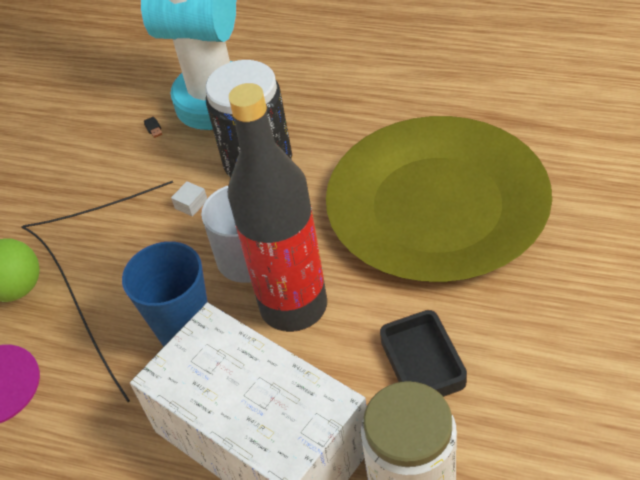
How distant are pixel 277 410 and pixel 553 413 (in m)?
0.274

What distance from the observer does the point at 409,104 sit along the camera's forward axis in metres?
1.172

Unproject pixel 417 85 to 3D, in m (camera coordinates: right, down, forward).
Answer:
(0.130, -0.206, 1.194)

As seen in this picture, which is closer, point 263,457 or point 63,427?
point 263,457

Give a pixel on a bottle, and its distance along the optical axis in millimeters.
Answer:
(274, 220), 824 millimeters

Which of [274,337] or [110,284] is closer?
[274,337]

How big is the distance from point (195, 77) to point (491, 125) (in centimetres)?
37.7

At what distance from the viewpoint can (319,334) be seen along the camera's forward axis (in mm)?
956

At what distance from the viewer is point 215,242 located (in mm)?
972

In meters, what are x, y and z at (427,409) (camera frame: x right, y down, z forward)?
(0.091, 0.143, 0.755)

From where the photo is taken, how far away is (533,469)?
83.3 cm

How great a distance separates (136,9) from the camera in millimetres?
1379

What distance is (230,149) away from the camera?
106.4 centimetres

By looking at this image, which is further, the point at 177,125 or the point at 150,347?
the point at 177,125

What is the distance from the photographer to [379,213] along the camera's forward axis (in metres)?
1.051

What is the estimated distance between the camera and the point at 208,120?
116.5 centimetres

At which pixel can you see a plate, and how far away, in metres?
(439, 198), 1.056 metres

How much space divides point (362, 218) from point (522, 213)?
18.2cm

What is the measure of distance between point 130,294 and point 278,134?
290mm
